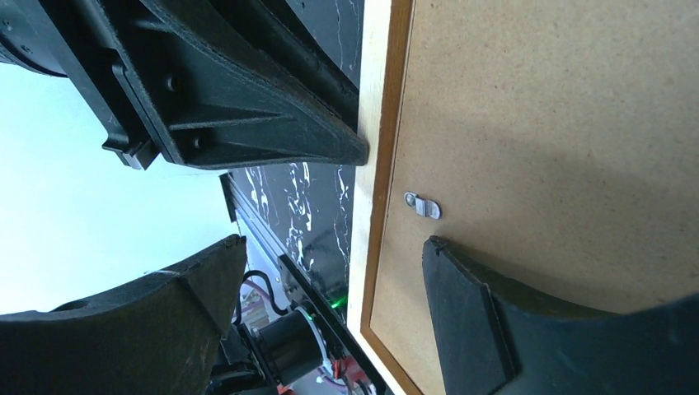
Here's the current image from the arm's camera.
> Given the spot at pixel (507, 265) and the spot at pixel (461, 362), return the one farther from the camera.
The spot at pixel (507, 265) is further.
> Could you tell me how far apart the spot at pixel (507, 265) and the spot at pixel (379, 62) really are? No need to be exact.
Roughly 8 centimetres.
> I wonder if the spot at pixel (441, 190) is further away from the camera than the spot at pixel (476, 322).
Yep.
